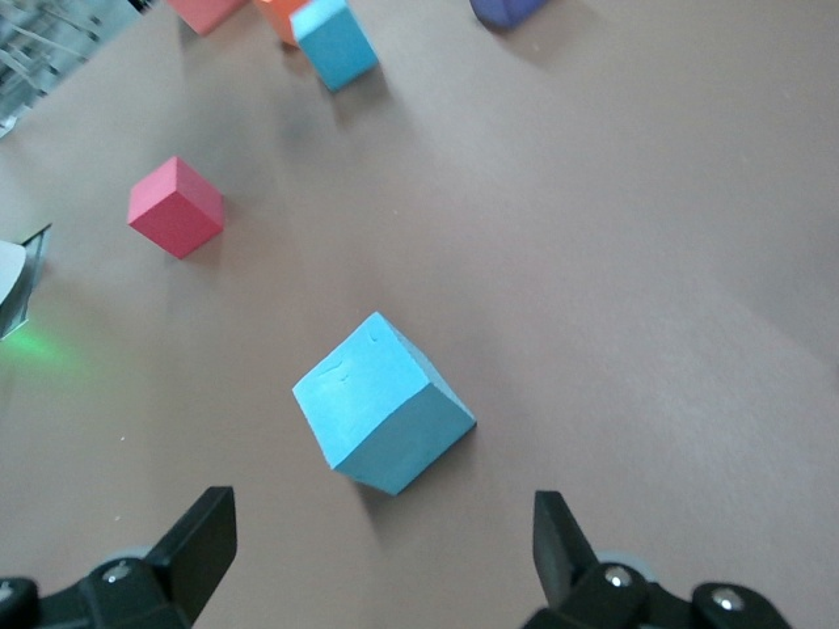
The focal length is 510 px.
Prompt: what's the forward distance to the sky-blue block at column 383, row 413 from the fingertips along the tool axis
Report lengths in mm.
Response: 76

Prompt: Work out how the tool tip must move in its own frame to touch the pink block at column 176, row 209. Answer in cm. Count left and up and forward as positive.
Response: (21.5, 12.3, 32.3)

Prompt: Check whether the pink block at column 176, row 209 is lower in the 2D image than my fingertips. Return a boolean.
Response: False

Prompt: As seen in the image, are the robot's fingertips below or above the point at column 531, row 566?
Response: Above

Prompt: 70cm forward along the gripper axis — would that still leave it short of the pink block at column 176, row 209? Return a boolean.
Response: False

